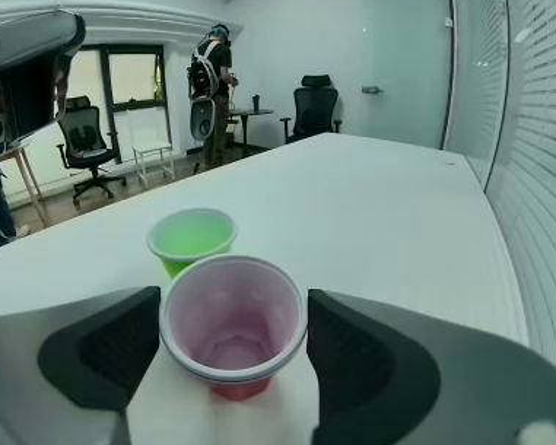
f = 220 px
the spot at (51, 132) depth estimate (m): 1.7
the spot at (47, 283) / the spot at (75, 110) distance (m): 2.8
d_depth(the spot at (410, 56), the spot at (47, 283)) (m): 1.6
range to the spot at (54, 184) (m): 1.9
